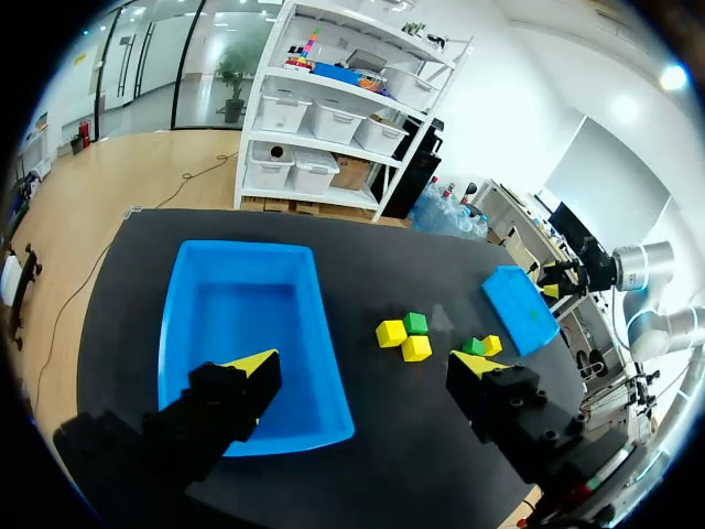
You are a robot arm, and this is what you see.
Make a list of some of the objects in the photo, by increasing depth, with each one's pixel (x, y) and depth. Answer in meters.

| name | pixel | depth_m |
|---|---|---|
| small blue tray | [226, 301] | 0.268 |
| yellow cube | [414, 348] | 0.309 |
| yellow cube | [389, 333] | 0.312 |
| green cube | [414, 323] | 0.340 |
| green cube | [474, 346] | 0.352 |
| yellow cube | [492, 344] | 0.378 |
| small blue tray | [531, 324] | 0.412 |
| white metal shelf | [317, 79] | 0.935 |
| clear plastic storage bin | [283, 110] | 1.025 |
| clear plastic storage bin | [333, 121] | 1.163 |
| white metal shelf | [303, 137] | 1.167 |
| clear plastic storage bin | [266, 172] | 1.268 |
| clear plastic storage bin | [377, 135] | 1.307 |
| clear plastic storage bin | [314, 171] | 1.367 |
| cardboard box | [353, 174] | 1.638 |
| white metal shelf | [362, 198] | 1.749 |
| plastic water bottle | [432, 190] | 1.942 |

